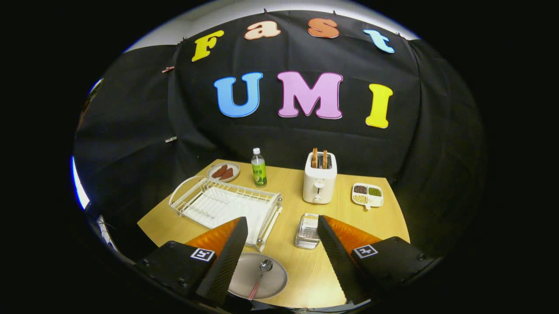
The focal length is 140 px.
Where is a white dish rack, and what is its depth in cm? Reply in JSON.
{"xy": [224, 205], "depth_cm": 53.4}
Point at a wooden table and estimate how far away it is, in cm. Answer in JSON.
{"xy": [384, 218], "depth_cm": 41.2}
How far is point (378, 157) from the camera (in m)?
0.76
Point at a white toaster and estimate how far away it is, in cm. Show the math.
Location: (320, 180)
Endpoints: (304, 174), (336, 179)
Size in the image = √((336 - 304)² + (179 - 174)²) = 32 px
Actual size ≈ 11.7 cm
Distance from the camera = focal length · actual size / size in the image = 140 · 11.7 / 32 = 51.2 cm
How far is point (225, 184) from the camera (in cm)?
57.2
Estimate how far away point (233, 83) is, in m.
0.69
